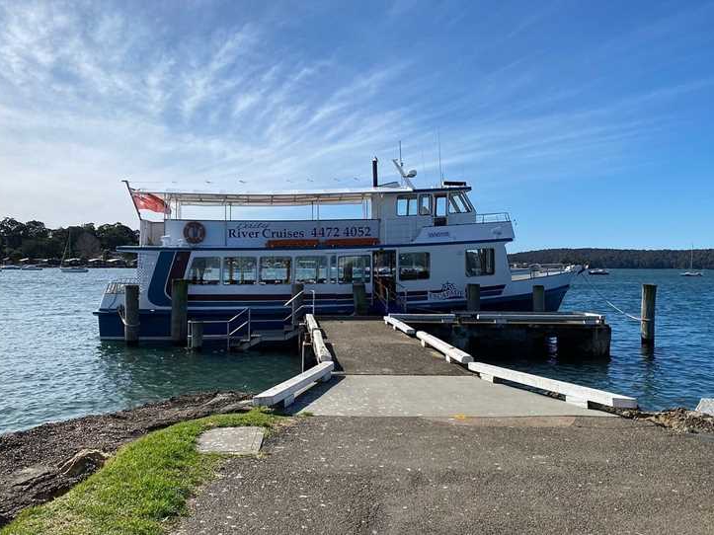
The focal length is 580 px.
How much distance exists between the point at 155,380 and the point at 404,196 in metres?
11.5

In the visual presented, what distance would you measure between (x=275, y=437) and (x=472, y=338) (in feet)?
41.6

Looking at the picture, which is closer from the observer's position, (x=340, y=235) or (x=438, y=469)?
(x=438, y=469)

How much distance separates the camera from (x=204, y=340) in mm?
21806

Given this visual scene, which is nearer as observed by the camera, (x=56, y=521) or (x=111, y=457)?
(x=56, y=521)

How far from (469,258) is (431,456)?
16752mm

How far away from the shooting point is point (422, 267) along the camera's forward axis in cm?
2275

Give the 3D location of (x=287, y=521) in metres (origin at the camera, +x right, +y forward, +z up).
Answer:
(-0.57, 4.76, -2.08)

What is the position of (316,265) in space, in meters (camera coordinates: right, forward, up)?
(-1.59, 22.87, 0.10)

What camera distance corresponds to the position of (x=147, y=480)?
5384 mm

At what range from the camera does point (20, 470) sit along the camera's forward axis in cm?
813

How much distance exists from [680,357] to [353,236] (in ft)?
42.6

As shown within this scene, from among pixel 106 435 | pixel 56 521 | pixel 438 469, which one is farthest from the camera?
pixel 106 435

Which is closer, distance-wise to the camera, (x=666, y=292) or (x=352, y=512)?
(x=352, y=512)

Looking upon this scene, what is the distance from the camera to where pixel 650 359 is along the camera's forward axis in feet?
68.9

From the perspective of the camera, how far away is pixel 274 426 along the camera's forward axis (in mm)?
7543

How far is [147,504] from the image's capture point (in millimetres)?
4835

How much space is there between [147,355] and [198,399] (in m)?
9.65

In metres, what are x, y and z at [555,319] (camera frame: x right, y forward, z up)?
(6.86, 20.49, -1.79)

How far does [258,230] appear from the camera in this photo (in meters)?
23.0

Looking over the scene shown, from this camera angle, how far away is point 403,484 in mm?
5615

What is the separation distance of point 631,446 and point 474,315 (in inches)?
527

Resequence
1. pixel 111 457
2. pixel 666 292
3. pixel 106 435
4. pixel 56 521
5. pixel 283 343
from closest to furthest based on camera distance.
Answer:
pixel 56 521 < pixel 111 457 < pixel 106 435 < pixel 283 343 < pixel 666 292
